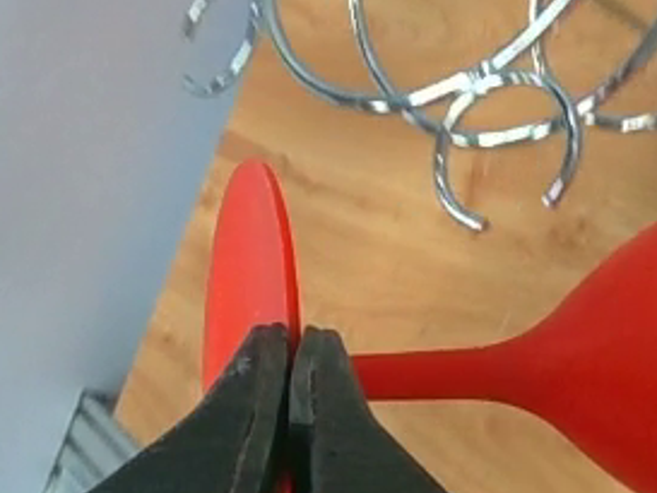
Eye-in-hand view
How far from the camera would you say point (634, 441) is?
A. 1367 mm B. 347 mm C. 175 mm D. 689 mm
C
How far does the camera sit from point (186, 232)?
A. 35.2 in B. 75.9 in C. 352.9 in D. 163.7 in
A
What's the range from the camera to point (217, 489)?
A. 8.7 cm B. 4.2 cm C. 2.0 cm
A
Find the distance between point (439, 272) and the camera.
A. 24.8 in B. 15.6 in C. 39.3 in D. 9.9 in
A
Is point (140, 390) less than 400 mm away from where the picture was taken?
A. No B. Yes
A
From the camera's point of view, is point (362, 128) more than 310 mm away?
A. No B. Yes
B
